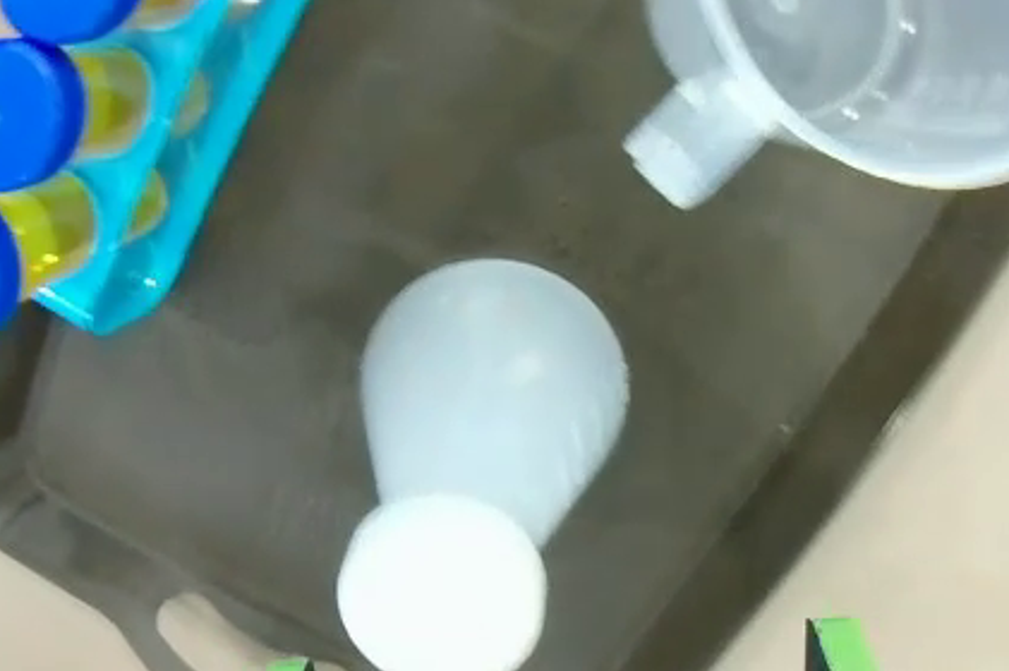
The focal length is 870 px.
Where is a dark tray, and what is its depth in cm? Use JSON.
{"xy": [468, 73], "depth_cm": 25.2}
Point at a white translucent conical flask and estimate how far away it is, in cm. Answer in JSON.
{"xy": [494, 365], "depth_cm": 21.9}
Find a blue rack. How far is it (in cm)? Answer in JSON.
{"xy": [123, 281], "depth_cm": 24.2}
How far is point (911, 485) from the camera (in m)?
0.293
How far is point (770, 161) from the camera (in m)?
0.253
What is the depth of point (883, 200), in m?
0.254
